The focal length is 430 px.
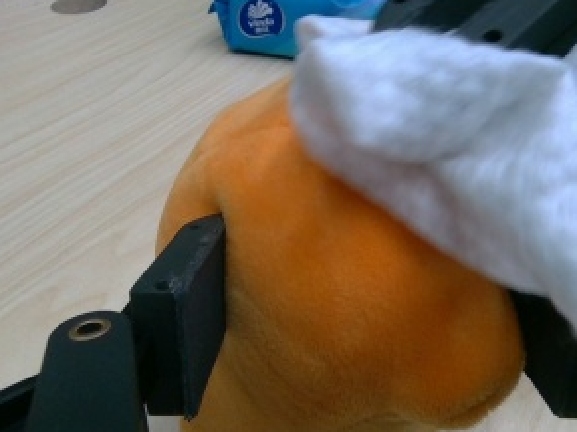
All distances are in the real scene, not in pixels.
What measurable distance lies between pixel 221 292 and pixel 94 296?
136 millimetres

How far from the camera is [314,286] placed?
0.232 ft

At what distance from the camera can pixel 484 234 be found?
0.061 metres

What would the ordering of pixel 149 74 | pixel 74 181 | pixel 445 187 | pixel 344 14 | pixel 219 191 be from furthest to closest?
pixel 149 74 → pixel 344 14 → pixel 74 181 → pixel 219 191 → pixel 445 187

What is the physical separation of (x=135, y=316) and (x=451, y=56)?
0.060 metres

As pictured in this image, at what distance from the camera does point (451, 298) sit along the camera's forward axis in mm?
66

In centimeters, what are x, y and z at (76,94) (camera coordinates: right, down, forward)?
(-14.6, -8.5, 30.8)

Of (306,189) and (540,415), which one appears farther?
(540,415)

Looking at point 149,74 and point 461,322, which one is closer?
point 461,322

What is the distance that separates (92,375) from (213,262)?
2.6 cm

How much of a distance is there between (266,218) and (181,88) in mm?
262

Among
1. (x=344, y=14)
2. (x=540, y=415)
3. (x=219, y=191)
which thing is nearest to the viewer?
(x=219, y=191)

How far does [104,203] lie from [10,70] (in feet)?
0.583

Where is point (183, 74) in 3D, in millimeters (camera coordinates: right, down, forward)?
(-77, -105, 325)

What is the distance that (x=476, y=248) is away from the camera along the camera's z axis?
0.207 feet

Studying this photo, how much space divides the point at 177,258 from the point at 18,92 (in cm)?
30.4

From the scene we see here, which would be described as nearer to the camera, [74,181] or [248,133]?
[248,133]

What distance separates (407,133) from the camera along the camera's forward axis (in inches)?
2.39

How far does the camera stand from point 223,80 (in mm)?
319

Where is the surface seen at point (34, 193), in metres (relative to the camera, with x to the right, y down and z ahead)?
(-0.136, -0.012, 0.240)

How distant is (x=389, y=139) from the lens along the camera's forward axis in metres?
0.061

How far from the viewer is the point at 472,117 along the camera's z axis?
59mm

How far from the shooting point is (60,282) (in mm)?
199
